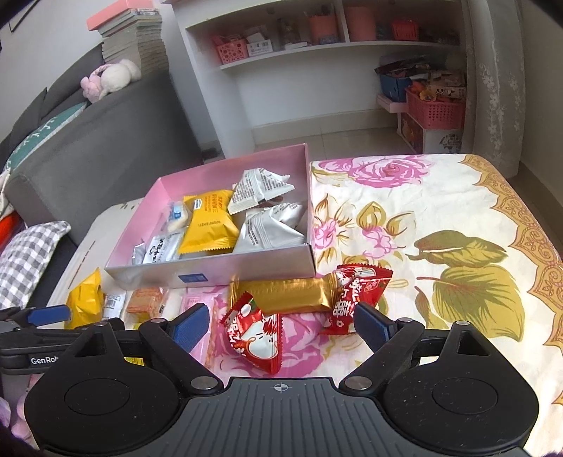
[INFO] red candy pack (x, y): (256, 334)
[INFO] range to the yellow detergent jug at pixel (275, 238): not in view
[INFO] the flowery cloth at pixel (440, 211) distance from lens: 27 centimeters
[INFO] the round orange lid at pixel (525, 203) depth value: not found
